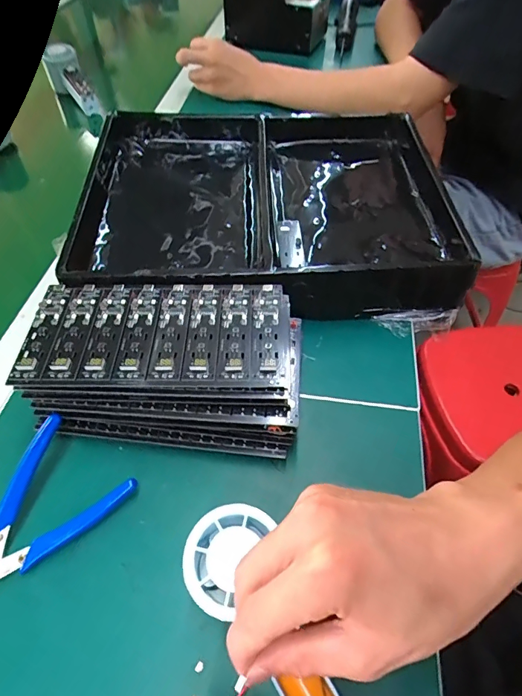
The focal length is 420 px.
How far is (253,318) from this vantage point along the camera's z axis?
13.13 inches

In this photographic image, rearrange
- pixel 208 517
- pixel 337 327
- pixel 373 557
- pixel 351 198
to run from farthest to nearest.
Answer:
pixel 351 198, pixel 337 327, pixel 208 517, pixel 373 557

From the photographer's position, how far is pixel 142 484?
0.32 metres

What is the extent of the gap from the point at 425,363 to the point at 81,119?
0.74 meters

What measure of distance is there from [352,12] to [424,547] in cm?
115.3

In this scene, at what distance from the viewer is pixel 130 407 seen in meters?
0.31

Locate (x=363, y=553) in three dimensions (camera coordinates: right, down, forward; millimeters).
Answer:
(41, 83, 169)

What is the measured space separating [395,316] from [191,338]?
0.20 metres

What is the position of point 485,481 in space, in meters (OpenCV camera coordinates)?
(0.122, 0.073, 0.229)

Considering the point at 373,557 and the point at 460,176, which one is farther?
the point at 460,176

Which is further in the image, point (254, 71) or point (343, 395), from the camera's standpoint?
point (254, 71)

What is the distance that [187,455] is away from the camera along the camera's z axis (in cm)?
32.6

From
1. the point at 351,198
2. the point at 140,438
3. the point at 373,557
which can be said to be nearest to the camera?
the point at 373,557

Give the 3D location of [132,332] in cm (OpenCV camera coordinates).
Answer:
(-10.0, -1.2, 32.6)

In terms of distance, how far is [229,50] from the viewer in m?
0.70

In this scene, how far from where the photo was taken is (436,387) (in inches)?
27.39

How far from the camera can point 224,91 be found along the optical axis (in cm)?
72.3

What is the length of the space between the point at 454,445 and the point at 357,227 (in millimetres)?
402

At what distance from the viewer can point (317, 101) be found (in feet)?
2.42

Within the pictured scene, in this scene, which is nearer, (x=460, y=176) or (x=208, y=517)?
(x=208, y=517)

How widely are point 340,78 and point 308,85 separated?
6.9 centimetres

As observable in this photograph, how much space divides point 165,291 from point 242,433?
13.4cm

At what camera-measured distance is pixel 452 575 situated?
0.18m
